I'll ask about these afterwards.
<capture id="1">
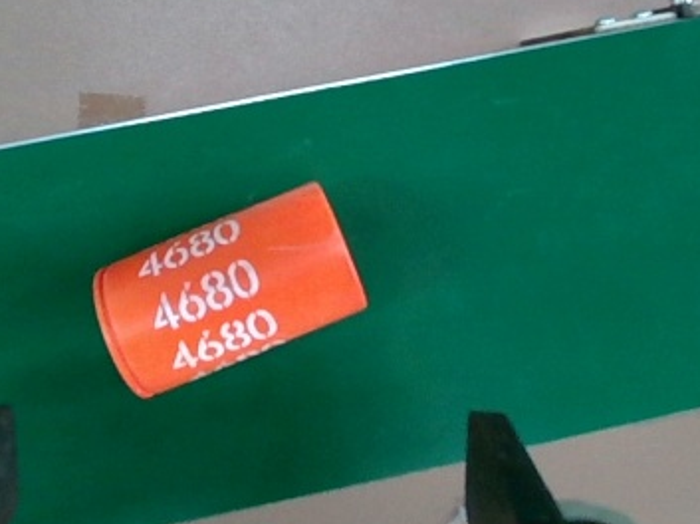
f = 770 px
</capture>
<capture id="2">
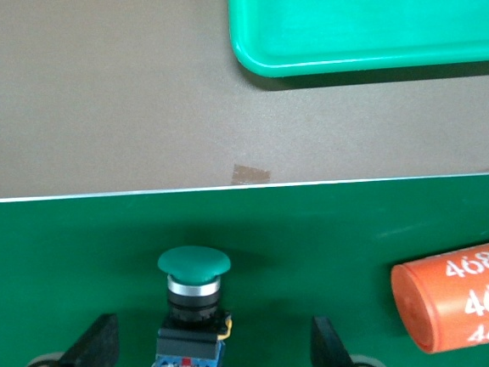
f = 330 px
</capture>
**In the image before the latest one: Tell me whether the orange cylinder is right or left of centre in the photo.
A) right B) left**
B)

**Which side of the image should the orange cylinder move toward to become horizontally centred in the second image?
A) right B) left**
B)

